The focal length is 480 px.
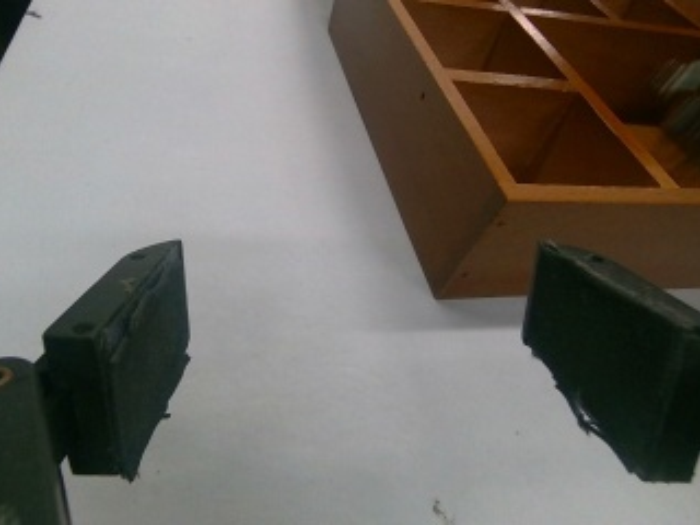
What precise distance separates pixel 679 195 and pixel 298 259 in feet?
0.41

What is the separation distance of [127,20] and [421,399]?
0.25 meters

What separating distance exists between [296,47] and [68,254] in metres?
0.19

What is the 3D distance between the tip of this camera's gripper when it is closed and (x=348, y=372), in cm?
4.7

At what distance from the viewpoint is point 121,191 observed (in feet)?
0.56

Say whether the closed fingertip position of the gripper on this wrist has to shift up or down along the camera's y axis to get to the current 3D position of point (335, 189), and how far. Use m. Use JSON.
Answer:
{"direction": "up", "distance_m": 0.033}

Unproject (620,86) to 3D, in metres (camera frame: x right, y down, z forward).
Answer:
(0.149, -0.098, 0.276)

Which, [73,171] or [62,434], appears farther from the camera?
[73,171]

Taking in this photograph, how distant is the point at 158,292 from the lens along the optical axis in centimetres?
8.1

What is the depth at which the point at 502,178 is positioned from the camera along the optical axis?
0.470ft

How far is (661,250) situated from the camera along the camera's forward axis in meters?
0.18

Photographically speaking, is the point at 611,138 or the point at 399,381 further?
the point at 611,138

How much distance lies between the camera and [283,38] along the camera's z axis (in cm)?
27.7

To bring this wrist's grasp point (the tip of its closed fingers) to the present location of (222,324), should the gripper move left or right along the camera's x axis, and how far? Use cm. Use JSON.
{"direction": "left", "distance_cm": 4.0}

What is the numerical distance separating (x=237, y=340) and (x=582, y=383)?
98 mm

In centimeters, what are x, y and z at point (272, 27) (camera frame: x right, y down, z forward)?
(-4.7, -14.3, 28.4)

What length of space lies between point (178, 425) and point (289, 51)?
0.22 metres

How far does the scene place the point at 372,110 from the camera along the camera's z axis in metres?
0.23

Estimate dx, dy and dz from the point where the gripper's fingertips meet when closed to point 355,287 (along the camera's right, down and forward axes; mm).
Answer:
(2, 7, 58)

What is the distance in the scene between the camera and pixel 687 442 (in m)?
0.06

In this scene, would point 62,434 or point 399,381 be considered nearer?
point 62,434

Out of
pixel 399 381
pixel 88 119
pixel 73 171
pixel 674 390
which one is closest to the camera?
pixel 674 390

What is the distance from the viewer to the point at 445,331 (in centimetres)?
16.7

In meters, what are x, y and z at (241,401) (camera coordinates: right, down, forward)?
(-0.031, 0.039, 0.132)

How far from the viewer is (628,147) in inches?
6.81

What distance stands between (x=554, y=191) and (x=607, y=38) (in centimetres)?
15.5

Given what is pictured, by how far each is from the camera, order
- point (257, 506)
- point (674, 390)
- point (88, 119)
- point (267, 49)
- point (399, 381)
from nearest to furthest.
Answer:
1. point (674, 390)
2. point (257, 506)
3. point (399, 381)
4. point (88, 119)
5. point (267, 49)
